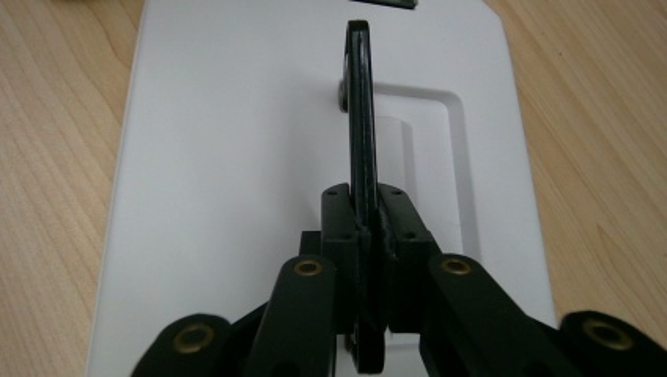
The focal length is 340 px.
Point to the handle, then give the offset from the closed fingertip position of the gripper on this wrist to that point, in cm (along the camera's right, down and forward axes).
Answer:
(361, 101), offset (0.0, -3.2, -1.1)

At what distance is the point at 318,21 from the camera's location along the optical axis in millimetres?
187

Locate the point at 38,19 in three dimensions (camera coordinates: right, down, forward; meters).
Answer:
(-0.135, -0.077, 0.156)

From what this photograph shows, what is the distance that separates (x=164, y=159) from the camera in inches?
6.00

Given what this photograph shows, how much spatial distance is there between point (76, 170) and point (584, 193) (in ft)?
0.856

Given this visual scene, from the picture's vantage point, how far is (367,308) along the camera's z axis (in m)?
0.087

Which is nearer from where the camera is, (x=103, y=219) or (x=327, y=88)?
(x=103, y=219)

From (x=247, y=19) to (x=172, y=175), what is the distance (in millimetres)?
90

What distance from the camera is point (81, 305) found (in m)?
0.131

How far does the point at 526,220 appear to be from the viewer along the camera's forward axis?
0.184 metres

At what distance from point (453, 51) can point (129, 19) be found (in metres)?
0.176

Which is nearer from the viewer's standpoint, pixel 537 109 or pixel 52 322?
pixel 52 322

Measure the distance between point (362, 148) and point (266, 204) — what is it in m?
0.072

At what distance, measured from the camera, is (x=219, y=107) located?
16.4 cm

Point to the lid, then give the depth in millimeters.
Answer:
(236, 142), 161 millimeters

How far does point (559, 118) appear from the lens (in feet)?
0.685

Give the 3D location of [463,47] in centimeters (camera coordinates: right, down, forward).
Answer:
(7.9, -8.5, 20.7)

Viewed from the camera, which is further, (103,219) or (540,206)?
(540,206)

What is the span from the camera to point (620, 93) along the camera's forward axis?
226mm
